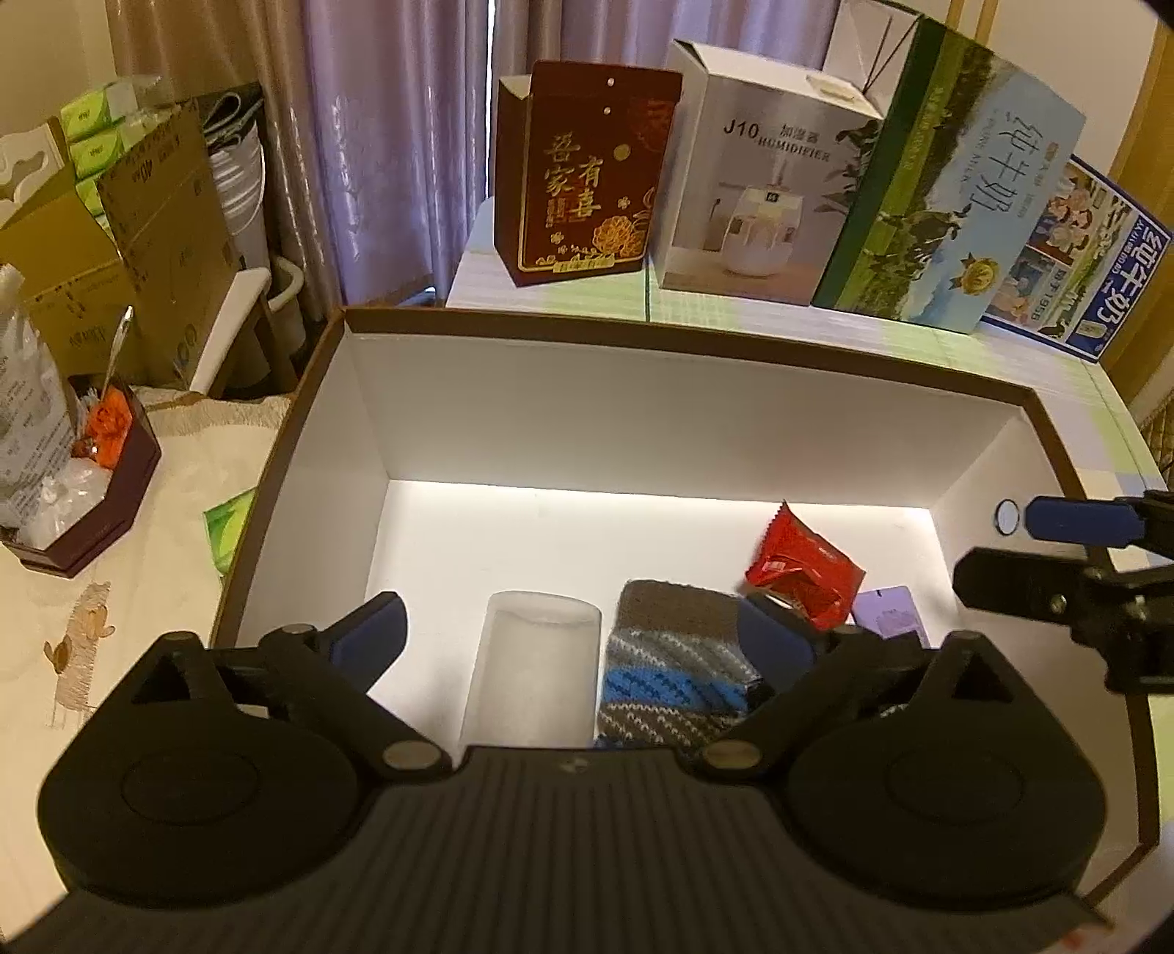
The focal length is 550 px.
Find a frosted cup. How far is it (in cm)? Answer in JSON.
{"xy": [533, 675], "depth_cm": 22.0}
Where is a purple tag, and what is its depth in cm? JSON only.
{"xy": [892, 613], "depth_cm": 25.6}
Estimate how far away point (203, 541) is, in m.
0.544
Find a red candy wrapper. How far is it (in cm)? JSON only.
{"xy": [804, 569], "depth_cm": 24.7}
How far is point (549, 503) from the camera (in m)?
0.288
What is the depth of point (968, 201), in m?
0.320
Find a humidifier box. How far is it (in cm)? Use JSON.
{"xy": [764, 169], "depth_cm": 32.6}
